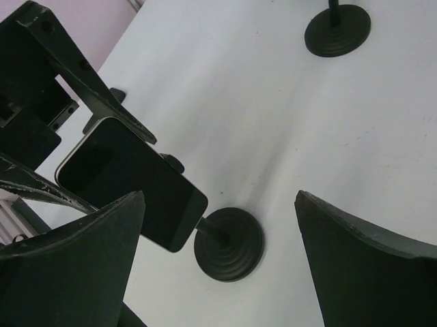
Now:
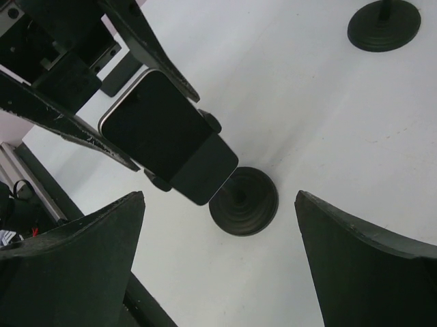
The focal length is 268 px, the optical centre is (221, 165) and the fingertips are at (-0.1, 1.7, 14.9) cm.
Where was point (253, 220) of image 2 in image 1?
[241, 262]
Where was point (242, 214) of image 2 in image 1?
[229, 258]
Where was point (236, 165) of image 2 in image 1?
[207, 204]
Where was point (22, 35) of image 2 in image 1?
out of view
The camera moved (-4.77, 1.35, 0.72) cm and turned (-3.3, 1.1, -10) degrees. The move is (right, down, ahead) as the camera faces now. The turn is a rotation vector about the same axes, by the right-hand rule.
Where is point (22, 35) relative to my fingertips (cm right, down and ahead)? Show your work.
In image 1: out of view, so can't triangulate
Depth ≈ 17.8 cm
Right of the camera ≈ -13.4 cm
Down from the camera ≈ -8.8 cm
From the fingertips = (right, down, depth) − fingertips = (-13.4, -8.8, 17.8) − (-0.1, 1.7, 14.9) = (-13.3, -10.5, 2.9) cm
Between the fingers? no
